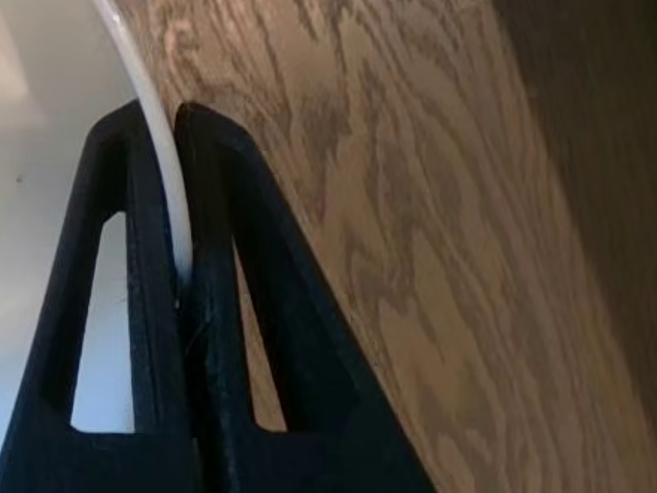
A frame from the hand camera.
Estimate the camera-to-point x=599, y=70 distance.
683 millimetres
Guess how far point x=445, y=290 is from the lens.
693 millimetres
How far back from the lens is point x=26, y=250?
161 millimetres
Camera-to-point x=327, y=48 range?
624 millimetres
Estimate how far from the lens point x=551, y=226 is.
702 millimetres
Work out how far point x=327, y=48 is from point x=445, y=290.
185 millimetres
